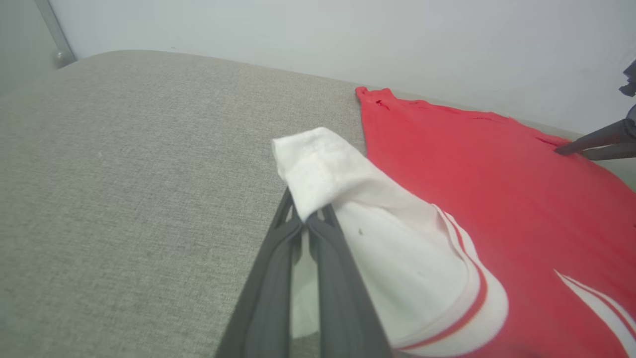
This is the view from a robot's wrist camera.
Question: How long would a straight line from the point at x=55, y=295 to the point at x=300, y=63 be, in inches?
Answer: 21.3 inches

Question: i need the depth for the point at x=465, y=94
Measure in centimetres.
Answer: 56.2 centimetres

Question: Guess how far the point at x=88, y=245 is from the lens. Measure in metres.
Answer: 0.145 metres

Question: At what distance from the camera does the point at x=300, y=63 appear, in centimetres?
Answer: 55.0 centimetres

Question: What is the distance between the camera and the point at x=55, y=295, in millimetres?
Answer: 126 millimetres

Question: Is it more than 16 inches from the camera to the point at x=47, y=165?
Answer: no

